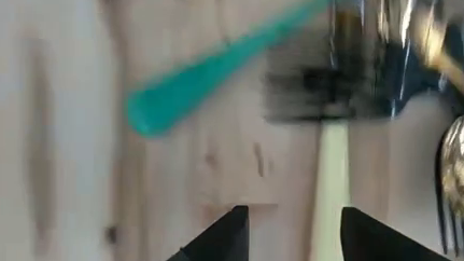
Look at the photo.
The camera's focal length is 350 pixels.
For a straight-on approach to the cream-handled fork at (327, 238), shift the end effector 2.0 cm right and 3.9 cm down.
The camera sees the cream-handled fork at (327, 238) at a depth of 17.1 cm.
